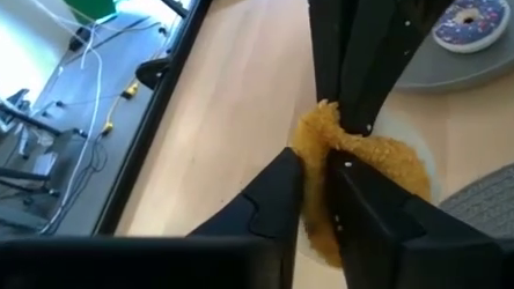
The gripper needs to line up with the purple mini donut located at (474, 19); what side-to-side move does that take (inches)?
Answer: 4.9 to the right
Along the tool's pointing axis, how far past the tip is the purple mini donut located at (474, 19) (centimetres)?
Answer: 17.0
